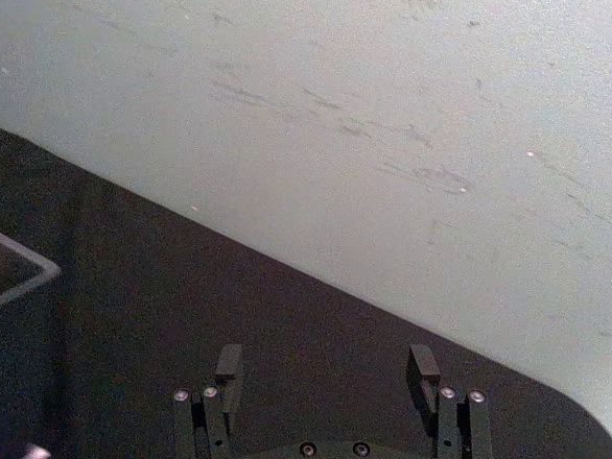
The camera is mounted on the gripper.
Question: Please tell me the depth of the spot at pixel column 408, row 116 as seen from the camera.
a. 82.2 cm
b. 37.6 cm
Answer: b

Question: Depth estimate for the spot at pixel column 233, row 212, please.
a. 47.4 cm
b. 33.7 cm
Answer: a

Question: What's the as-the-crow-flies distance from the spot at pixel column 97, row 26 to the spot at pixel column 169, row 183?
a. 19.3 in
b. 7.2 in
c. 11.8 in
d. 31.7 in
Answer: b

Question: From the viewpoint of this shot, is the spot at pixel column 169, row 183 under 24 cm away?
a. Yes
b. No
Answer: b

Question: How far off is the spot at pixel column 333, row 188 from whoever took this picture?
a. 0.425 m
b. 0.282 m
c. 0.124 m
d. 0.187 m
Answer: a

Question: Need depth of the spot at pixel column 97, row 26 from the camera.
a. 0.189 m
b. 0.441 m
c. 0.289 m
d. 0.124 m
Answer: b

